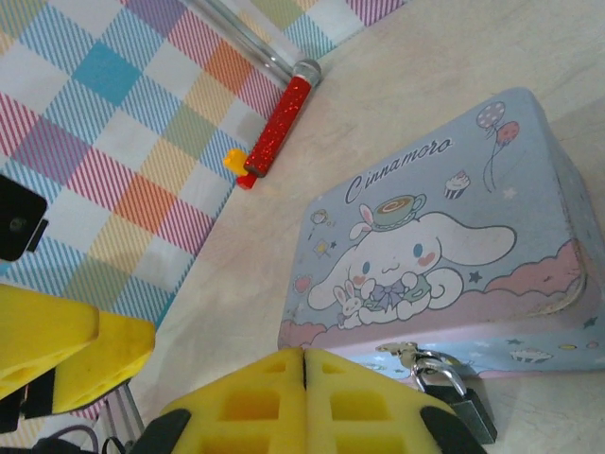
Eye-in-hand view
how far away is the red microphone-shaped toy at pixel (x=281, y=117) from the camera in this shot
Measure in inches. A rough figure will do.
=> Approximately 25 in.
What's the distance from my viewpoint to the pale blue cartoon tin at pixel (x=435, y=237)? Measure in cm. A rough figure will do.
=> I'd say 19 cm.
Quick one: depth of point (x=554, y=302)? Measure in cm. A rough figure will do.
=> Its depth is about 13 cm.
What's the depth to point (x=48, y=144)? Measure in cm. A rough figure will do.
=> I'd say 63 cm.
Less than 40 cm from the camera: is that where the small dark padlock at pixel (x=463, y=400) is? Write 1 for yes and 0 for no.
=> 1
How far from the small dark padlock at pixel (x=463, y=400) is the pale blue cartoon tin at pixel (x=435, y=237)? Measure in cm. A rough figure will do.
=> Looks like 8 cm.
